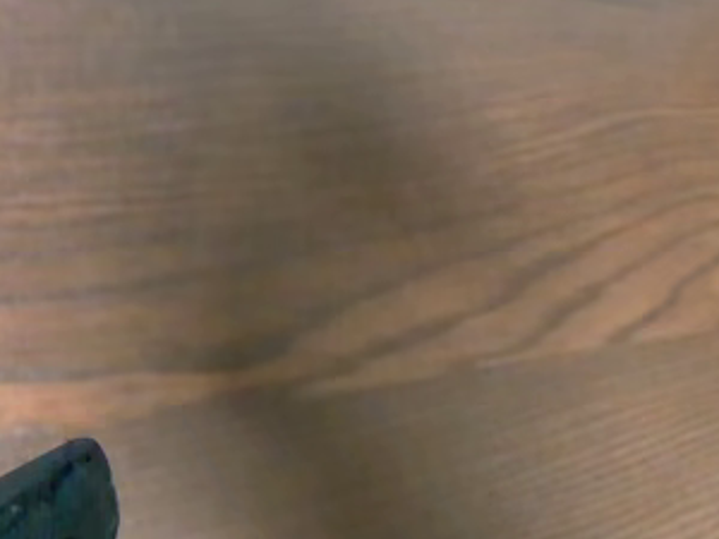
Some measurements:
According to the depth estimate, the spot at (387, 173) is 34.4 centimetres from the camera.
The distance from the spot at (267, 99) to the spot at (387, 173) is 6.1 centimetres.
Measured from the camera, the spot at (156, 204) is 31.5 centimetres away.
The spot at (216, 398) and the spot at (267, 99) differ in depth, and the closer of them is the spot at (216, 398).
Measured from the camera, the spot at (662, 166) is 38.6 centimetres away.
